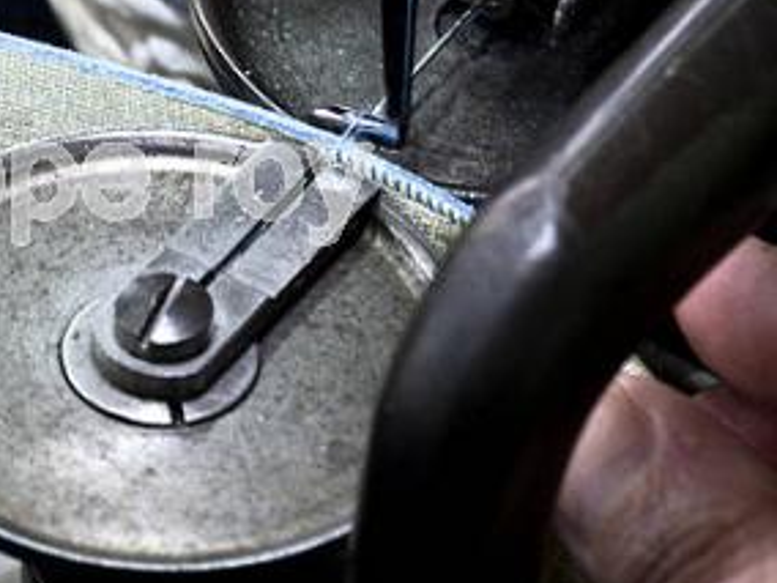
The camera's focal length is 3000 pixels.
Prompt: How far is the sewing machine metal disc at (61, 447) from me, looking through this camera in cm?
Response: 35 cm

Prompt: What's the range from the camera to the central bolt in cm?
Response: 35 cm

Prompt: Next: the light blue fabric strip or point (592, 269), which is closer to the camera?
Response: point (592, 269)

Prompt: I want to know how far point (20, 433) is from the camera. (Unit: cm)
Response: 35 cm

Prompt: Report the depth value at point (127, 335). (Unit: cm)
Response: 35 cm

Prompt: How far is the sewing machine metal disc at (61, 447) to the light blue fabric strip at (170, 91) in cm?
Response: 7 cm

